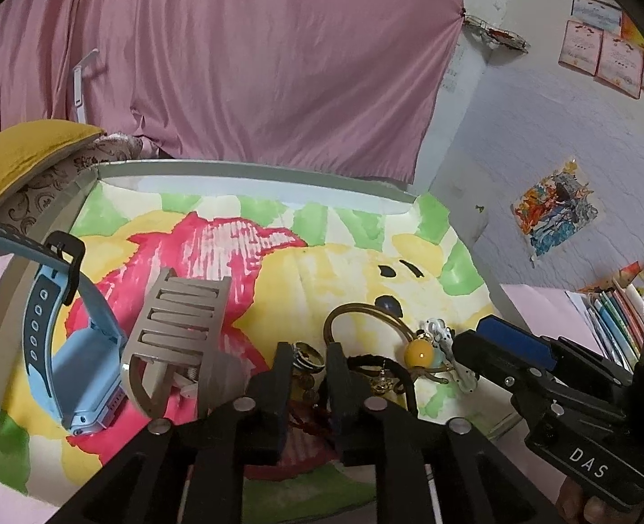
Prompt: Depth to the spot at (285,227), please. Reply in plain English.
Response: 22.8cm or so.

Prompt: The spot at (371,198) is how far from the spot at (251,85)? Reply in plain English.
Response: Roughly 93.2cm in a straight line.

Prompt: Which of the two, the spot at (251,85) or the spot at (371,198), is further from the camera? Reply in plain English.
Response: It would be the spot at (251,85).

Prompt: Which sits further from the lens, the spot at (481,89) or the spot at (308,450)? Reply in plain English.
Response: Farther: the spot at (481,89)

Prompt: What's the length of the vector from the spot at (308,450) to the spot at (481,89)? Reply in plain English.
Response: Close to 152.9cm.

